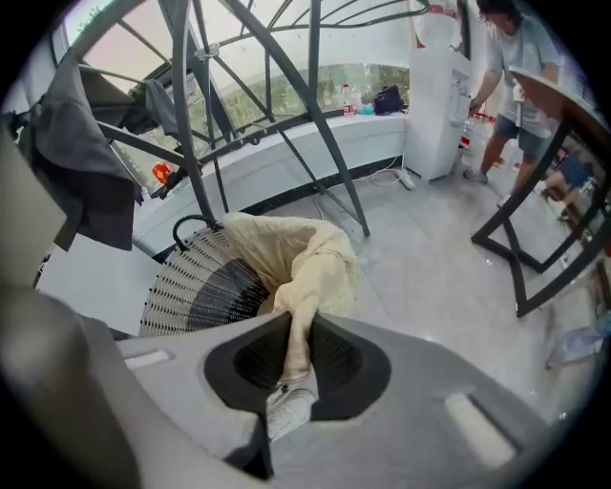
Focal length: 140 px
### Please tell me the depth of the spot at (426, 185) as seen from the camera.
765 millimeters

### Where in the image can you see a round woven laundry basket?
(191, 287)

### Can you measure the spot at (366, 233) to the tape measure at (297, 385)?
not visible

